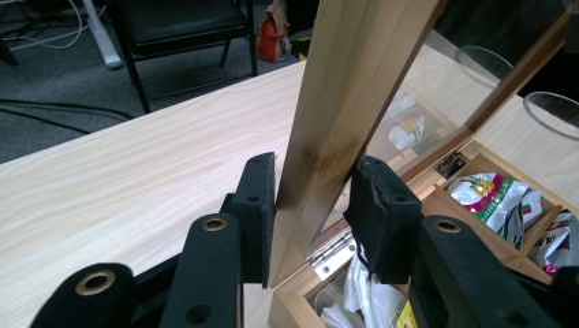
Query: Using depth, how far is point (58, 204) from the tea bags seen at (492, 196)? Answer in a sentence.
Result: The distance from point (58, 204) to the tea bags seen at (492, 196) is 38.7 cm.
